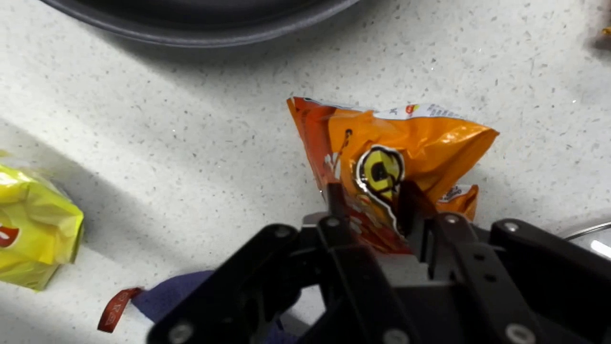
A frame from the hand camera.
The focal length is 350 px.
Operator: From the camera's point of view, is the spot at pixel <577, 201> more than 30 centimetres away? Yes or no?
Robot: no
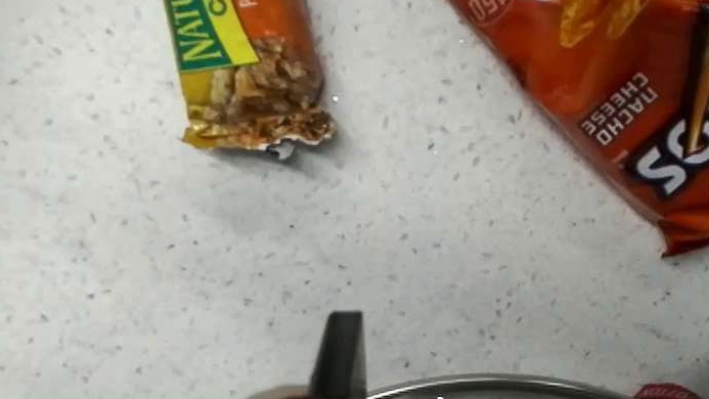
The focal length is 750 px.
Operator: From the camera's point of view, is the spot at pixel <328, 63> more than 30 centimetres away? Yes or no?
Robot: no
